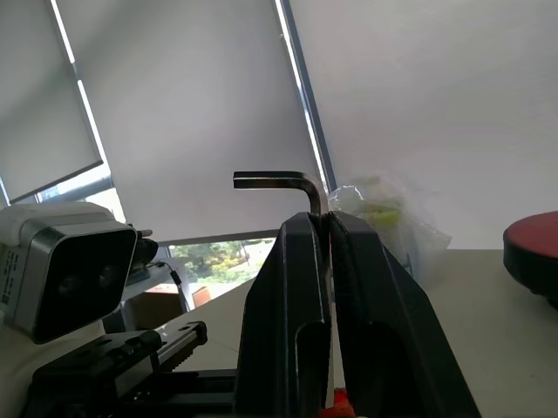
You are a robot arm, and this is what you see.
what is distance of the spot at pixel (x=372, y=190) to the camera
=> The depth is 0.601 m.
What depth would a depth sensor at the camera report for the spot at pixel (x=331, y=105)?
=> Maybe 0.831 m.
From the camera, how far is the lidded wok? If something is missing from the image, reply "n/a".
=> n/a
is there a hex key here
=> Yep
